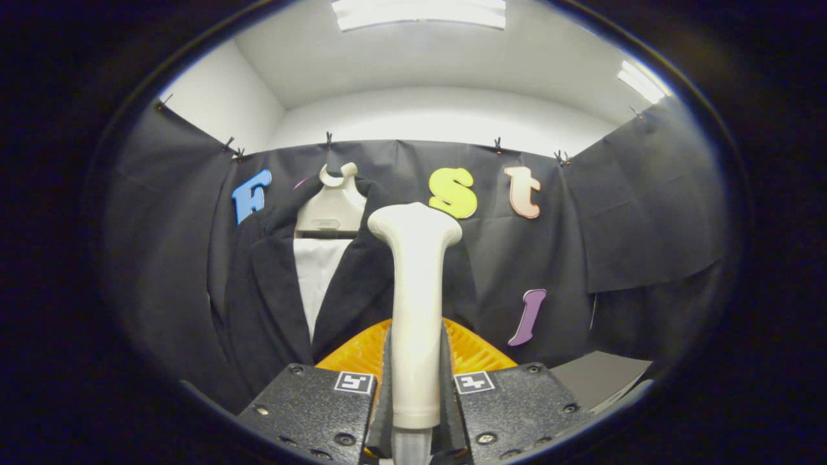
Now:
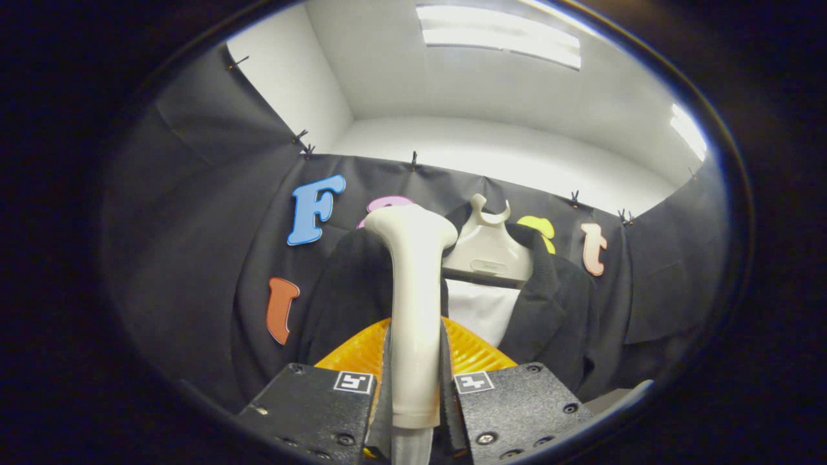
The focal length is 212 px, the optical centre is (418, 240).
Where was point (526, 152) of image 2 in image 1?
[448, 109]
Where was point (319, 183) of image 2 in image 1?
[251, 181]
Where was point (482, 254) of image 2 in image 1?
[324, 214]
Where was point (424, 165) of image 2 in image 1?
[339, 141]
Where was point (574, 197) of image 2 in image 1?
[496, 144]
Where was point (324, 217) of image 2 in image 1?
[259, 209]
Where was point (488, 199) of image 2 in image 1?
[400, 160]
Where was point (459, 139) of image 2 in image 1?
[380, 109]
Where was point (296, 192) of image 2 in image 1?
[234, 194]
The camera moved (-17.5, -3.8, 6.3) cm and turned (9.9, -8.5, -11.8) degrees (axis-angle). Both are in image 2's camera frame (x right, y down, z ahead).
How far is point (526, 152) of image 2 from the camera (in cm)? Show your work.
In image 1: (448, 109)
Lens distortion: too large to triangulate
Depth ≈ 123.4 cm
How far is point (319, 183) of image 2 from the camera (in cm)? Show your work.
In image 1: (251, 181)
Lens distortion: too large to triangulate
Depth ≈ 85.7 cm
